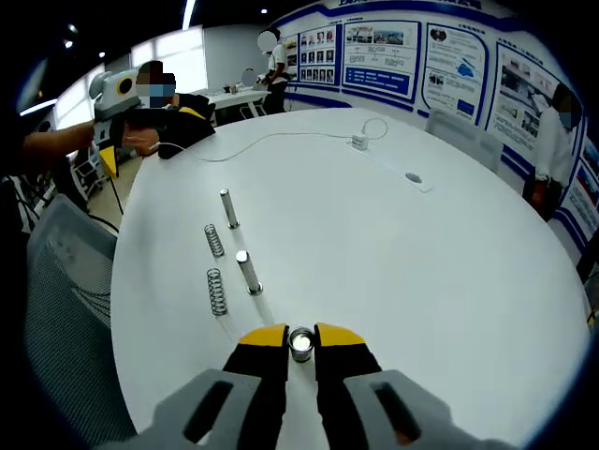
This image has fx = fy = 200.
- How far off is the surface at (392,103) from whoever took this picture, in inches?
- about 70.0 inches
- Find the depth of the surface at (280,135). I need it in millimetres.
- about 542 millimetres
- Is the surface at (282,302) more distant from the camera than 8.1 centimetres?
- yes
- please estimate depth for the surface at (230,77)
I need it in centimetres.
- about 309.4 centimetres
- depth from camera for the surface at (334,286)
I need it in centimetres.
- about 20.2 centimetres
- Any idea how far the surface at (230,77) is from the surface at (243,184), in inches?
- about 177.5 inches
